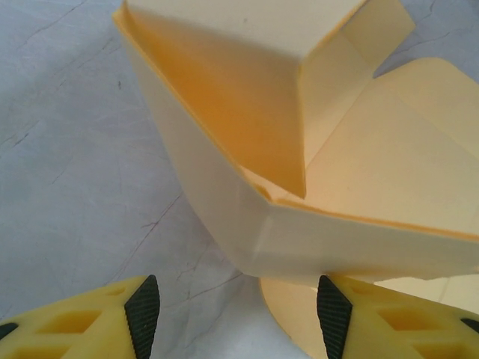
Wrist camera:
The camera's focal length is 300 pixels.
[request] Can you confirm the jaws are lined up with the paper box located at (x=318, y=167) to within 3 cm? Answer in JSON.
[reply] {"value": false}
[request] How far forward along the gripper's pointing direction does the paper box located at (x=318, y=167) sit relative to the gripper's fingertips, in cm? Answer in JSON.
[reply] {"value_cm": 8.8}
